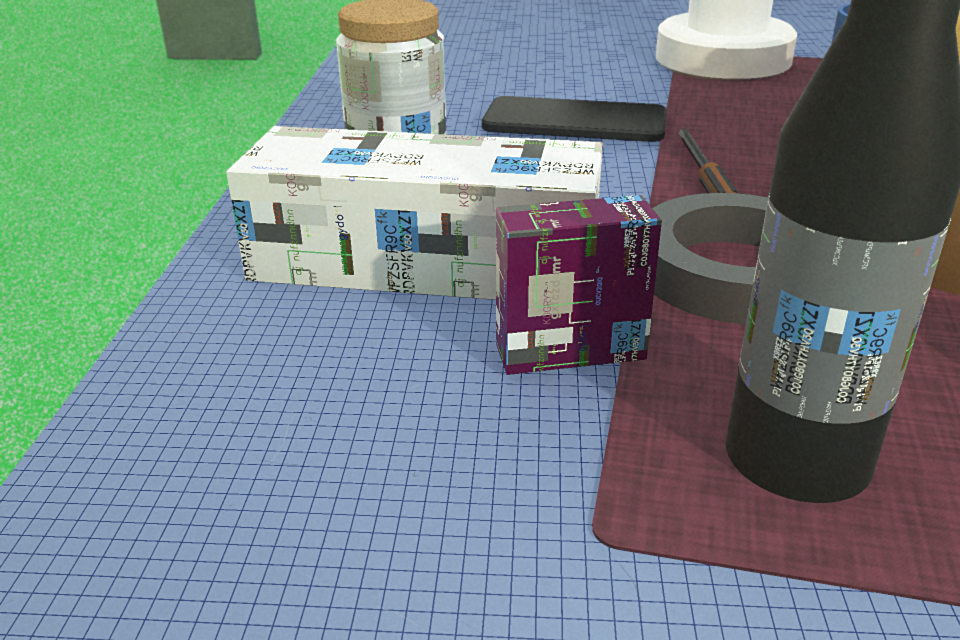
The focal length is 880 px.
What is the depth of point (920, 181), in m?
0.276
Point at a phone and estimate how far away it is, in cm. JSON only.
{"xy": [576, 118], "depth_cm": 70.4}
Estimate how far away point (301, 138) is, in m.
0.509
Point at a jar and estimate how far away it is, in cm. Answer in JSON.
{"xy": [392, 67], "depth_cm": 59.0}
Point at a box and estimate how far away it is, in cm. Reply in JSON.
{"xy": [575, 282], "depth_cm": 40.1}
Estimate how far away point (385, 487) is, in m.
0.360
